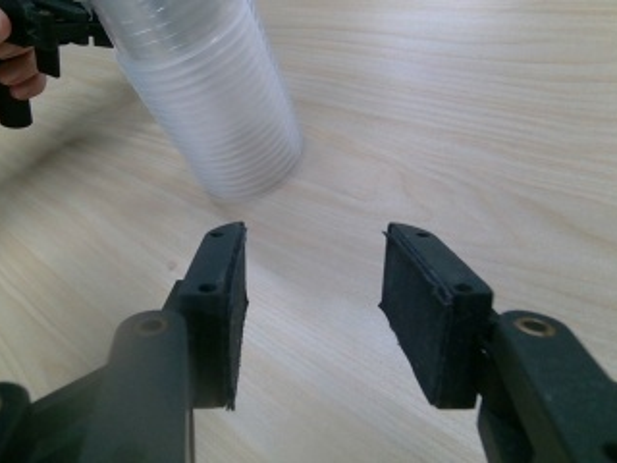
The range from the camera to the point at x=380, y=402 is 0.159 meters.
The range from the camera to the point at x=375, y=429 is 0.155 meters.
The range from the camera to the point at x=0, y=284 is 0.260 meters.
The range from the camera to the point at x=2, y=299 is 0.251 meters.
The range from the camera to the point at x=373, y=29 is 0.307 meters.
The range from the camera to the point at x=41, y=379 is 0.207 meters.
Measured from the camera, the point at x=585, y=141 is 0.203 meters away.
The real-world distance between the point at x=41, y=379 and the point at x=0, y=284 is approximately 0.093 meters.
